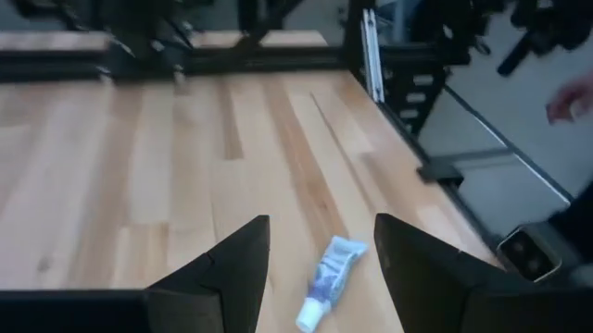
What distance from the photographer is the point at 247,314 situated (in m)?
0.074

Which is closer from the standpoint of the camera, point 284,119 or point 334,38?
point 284,119

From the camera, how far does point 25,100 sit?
419 mm

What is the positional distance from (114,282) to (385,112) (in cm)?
42.4

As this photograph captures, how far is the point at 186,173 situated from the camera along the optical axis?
352 millimetres

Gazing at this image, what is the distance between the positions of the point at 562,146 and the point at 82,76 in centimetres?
254.6

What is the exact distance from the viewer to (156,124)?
1.347 ft

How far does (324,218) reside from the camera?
325mm

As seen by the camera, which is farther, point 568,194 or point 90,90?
point 568,194

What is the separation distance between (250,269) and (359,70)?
543mm

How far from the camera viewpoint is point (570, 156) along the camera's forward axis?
187.1 cm

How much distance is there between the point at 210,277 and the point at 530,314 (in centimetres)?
5.6

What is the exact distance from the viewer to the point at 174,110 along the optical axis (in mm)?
435

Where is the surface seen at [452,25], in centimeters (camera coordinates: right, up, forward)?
(30.5, 28.6, 58.9)

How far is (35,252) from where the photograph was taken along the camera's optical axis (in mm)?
267

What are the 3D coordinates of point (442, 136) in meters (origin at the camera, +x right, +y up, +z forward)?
(0.913, 0.210, 1.896)

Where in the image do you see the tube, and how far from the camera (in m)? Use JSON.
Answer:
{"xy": [330, 283], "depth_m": 0.253}
